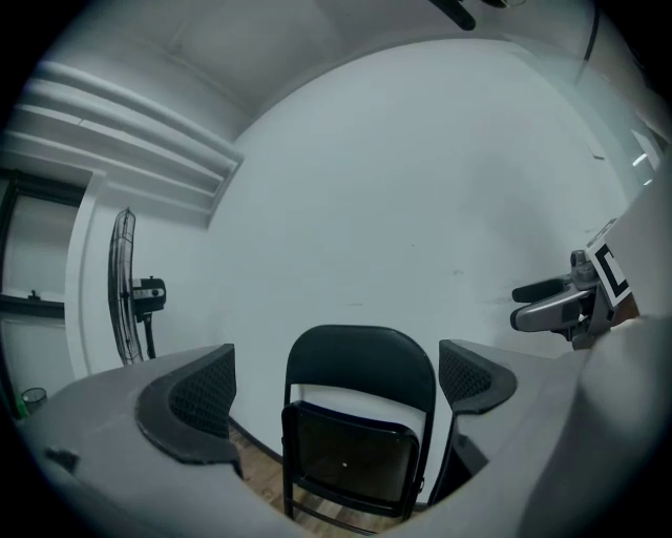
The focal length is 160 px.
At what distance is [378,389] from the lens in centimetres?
33.7

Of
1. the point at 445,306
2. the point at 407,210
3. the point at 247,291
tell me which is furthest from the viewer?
the point at 247,291

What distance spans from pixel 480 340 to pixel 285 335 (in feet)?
2.018

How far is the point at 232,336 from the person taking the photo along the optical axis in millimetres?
750

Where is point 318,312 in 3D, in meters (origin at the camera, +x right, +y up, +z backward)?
(-0.067, -0.143, -0.501)

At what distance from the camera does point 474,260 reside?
0.321 metres

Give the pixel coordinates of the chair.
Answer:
[357, 431]

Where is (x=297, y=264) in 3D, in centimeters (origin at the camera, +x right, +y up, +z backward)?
(-15.2, 1.5, -56.6)

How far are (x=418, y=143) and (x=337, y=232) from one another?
404mm

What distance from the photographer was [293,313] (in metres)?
0.551

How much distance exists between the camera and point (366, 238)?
456 millimetres

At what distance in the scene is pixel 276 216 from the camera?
65.9 centimetres

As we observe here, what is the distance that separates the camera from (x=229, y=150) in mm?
825

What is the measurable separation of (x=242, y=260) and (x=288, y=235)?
0.353m

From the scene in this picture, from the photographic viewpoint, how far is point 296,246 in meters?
0.579

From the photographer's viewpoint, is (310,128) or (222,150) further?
(222,150)

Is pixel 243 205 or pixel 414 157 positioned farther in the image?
pixel 243 205

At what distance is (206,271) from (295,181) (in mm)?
997
